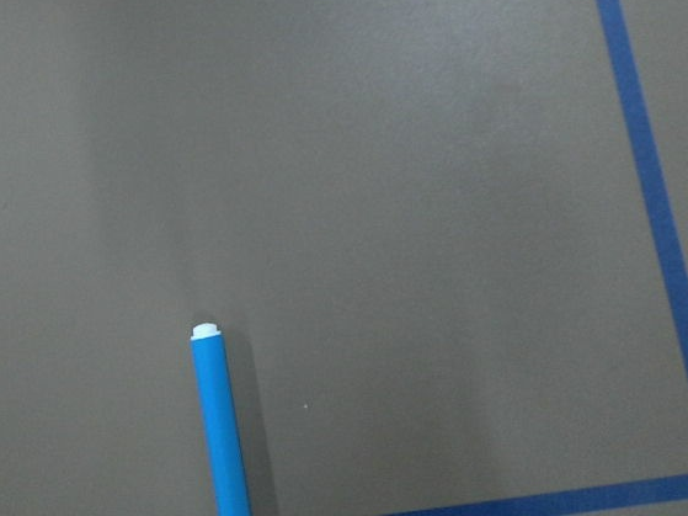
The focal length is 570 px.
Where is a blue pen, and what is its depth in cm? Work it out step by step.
Pixel: (208, 349)
Edges: (204, 422), (236, 417)
Span in pixels = √((236 − 204)² + (422 − 417)²) = 32 px
True span ≈ 1.4 cm
Distance = focal length × true span / span in pixels = 570 × 1.4 / 32 = 24.9 cm
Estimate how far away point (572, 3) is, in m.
0.266
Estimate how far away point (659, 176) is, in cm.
25.0
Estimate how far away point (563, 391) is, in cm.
24.6
